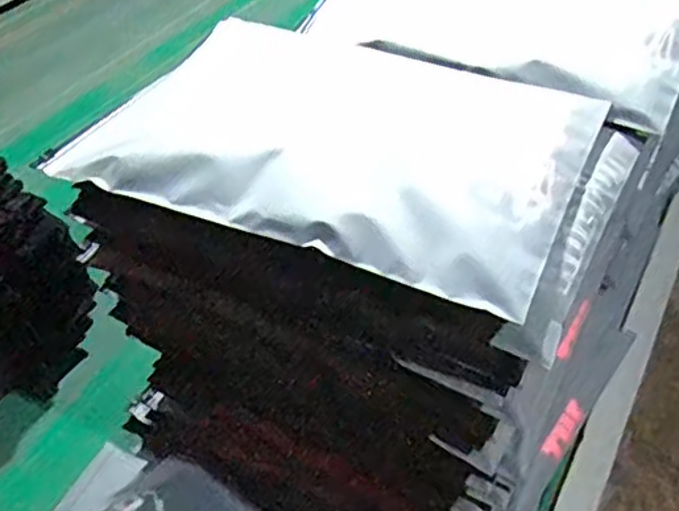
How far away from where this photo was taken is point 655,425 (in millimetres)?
1608

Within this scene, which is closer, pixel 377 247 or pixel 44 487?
pixel 377 247

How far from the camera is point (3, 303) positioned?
27.66 inches

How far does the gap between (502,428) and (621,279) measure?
299mm

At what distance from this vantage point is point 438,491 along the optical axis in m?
0.56

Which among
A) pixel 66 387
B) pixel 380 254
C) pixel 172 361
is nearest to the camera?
pixel 380 254

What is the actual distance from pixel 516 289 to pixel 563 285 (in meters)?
0.05

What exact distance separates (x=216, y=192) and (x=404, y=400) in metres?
0.19

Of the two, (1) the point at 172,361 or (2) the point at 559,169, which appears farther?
(1) the point at 172,361

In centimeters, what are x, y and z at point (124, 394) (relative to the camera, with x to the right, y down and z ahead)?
(-21.8, 14.0, 74.2)

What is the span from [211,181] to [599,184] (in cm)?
26.6

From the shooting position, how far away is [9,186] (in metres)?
0.68

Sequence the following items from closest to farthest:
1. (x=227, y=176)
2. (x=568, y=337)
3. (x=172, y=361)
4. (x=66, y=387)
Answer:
(x=227, y=176), (x=568, y=337), (x=172, y=361), (x=66, y=387)

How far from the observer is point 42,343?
0.74 metres

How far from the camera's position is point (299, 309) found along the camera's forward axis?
49.3cm

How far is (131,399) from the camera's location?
0.74 meters

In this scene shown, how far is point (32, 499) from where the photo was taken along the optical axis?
0.69 meters

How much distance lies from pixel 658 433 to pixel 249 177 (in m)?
1.41

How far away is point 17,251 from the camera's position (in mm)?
698

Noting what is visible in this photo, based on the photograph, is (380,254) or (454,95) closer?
(380,254)

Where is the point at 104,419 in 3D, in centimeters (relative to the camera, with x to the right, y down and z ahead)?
(-23.5, 16.3, 73.1)

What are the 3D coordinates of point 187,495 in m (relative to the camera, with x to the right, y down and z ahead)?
(-0.132, 0.209, 0.640)

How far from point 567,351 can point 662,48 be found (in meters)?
0.27
